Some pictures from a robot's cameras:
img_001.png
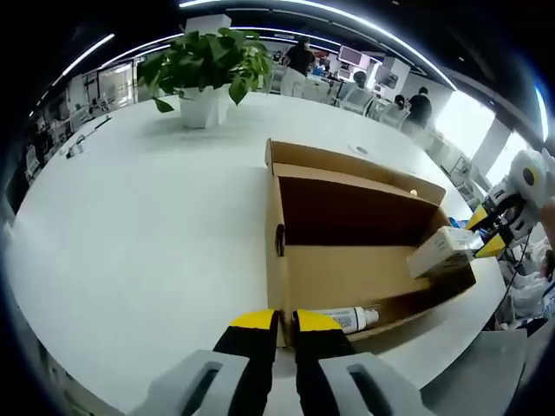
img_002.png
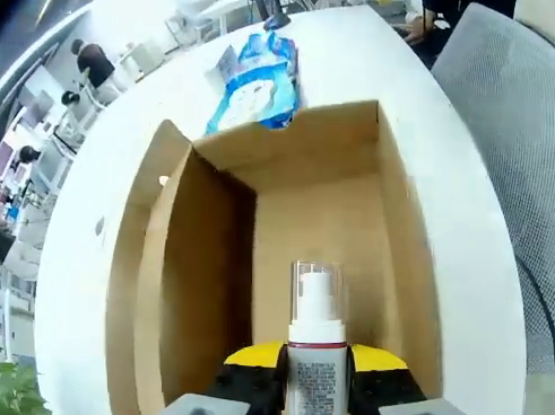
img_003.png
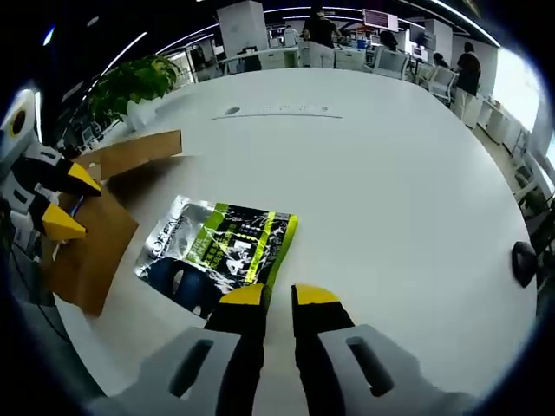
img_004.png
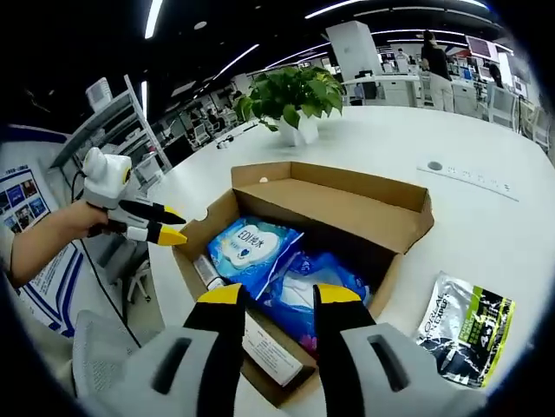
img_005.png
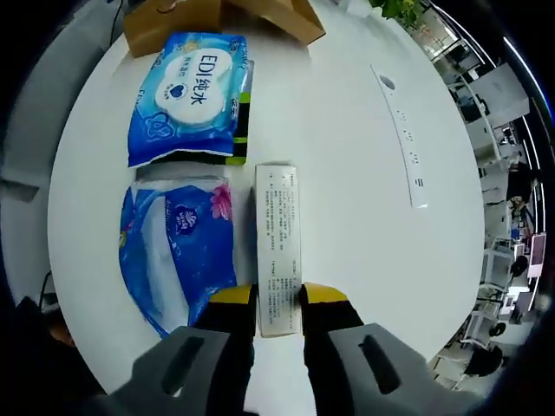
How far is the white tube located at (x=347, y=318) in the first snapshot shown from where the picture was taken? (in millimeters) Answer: Roughly 161 mm.
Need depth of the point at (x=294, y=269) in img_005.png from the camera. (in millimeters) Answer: It's 109 mm away.
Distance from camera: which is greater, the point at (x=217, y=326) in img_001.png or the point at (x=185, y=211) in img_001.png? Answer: The farther one is the point at (x=185, y=211) in img_001.png.
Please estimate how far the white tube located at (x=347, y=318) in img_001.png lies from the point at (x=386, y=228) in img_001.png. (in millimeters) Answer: About 164 mm, straight-line.
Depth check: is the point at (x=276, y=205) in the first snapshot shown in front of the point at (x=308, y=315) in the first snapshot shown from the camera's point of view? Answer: Nope.
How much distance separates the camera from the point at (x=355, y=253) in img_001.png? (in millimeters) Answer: Depth: 247 mm.
